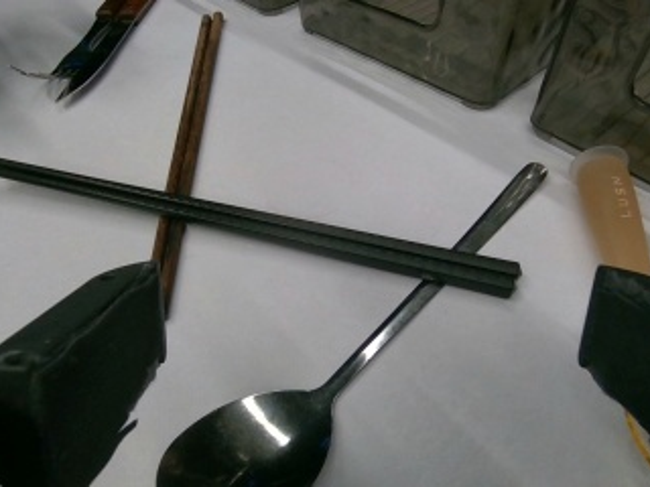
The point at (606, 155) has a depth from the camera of 17 cm.
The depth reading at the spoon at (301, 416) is 12 cm.
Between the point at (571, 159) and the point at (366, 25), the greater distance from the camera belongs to the point at (366, 25).
